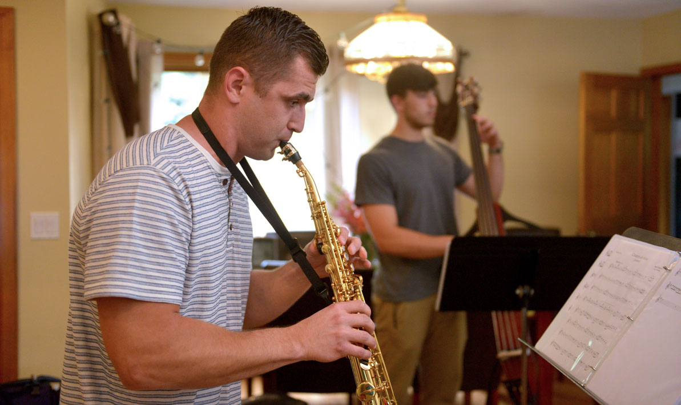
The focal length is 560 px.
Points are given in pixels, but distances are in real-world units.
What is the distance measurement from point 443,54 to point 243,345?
2.22 metres

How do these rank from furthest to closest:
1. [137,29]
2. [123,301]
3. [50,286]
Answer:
1. [137,29]
2. [50,286]
3. [123,301]

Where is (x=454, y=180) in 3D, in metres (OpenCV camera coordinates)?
(0.57, -0.11, 2.77)

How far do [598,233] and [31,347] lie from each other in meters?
4.63

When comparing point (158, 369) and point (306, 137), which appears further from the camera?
point (306, 137)

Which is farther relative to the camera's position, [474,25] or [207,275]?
[474,25]

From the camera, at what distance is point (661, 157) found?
571 cm

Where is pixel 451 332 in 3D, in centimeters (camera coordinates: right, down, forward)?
(51, 59, 256)

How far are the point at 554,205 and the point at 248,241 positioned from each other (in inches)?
190

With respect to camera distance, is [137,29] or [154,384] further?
[137,29]

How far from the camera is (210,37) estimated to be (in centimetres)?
502

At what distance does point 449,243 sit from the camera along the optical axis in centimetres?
202

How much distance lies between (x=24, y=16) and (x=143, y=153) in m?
2.55

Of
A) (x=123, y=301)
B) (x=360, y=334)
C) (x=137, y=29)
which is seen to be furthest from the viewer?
(x=137, y=29)

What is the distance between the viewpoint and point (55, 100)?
10.2ft

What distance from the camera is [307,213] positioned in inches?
206

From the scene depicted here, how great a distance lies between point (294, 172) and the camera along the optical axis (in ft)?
16.7

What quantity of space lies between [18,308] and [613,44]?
564 cm

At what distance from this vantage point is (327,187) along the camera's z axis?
5191 mm

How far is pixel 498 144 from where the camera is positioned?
9.18ft

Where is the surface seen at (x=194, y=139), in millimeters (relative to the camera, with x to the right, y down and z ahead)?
(-321, -140, 1232)

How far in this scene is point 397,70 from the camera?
106 inches

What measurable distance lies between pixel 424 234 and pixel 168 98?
3385 mm
